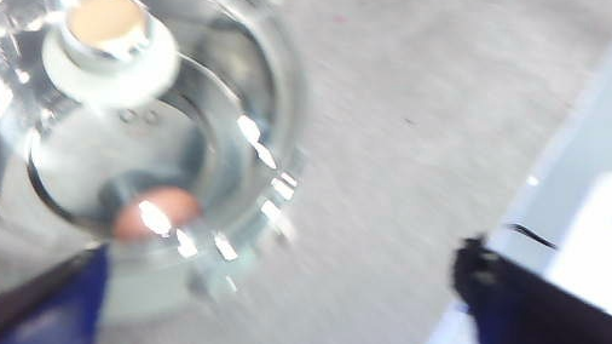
(1) Is the horizontal gap from the pot at pixel x=166, y=287 to the left edge bigger than half the image width?
Solution: no
(2) Which half of the photo should I crop off to keep the brown-orange egg at pixel x=156, y=212, right or left?
Solution: right
(3) Which way should the pot at pixel x=166, y=287 be pushed to move it toward the middle of the photo, right or left?
Solution: right
